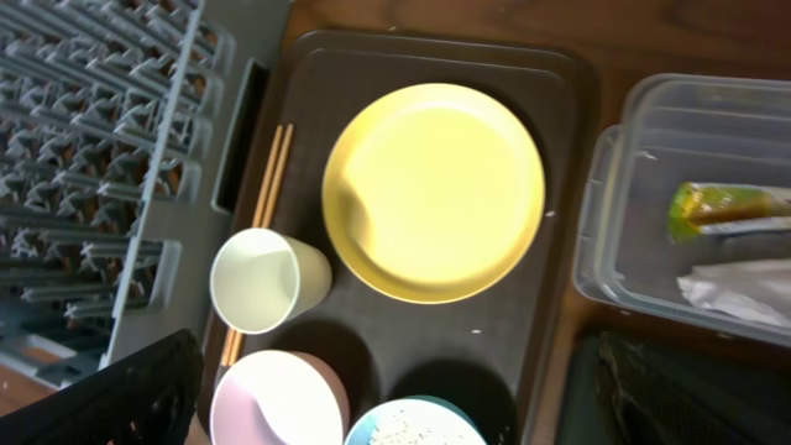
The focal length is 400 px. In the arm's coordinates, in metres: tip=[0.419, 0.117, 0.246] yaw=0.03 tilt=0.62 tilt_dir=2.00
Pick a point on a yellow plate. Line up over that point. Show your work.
Yellow plate: pixel (433, 193)
Where the gripper would land: (471, 302)
Error right in the picture ~ -0.030 m
Error up in the picture ~ 0.093 m
Picture right, in the arm's axes = (cos(yaw), sin(yaw)) = (cos(0.03), sin(0.03)) = (1.000, 0.030)
Picture up, in the arm's axes = (-sin(yaw), cos(yaw)) = (-0.030, 1.000)
Move = error right * picture right + error up * picture up = -0.030 * (1.000, 0.030) + 0.093 * (-0.030, 1.000) = (-0.033, 0.092) m
Goal = tip + move = (0.419, 0.117) + (-0.033, 0.092) = (0.386, 0.209) m
Length of the move = sqrt((-0.033)**2 + 0.092**2) = 0.098 m
Lined up to begin with (within 0.02 m)? 0.098 >= 0.02, so no
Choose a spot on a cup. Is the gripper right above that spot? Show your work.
Cup: pixel (270, 279)
Where the gripper would land: (471, 302)
Error right in the picture ~ -0.172 m
Error up in the picture ~ 0.016 m
Picture right, in the arm's axes = (cos(yaw), sin(yaw)) = (cos(0.03), sin(0.03)) = (1.000, 0.030)
Picture up, in the arm's axes = (-sin(yaw), cos(yaw)) = (-0.030, 1.000)
Move = error right * picture right + error up * picture up = -0.172 * (1.000, 0.030) + 0.016 * (-0.030, 1.000) = (-0.172, 0.011) m
Goal = tip + move = (0.419, 0.117) + (-0.172, 0.011) = (0.247, 0.128) m
Length of the move = sqrt((-0.172)**2 + 0.011**2) = 0.172 m
Lined up (within 0.02 m)? 0.172 >= 0.02, so no
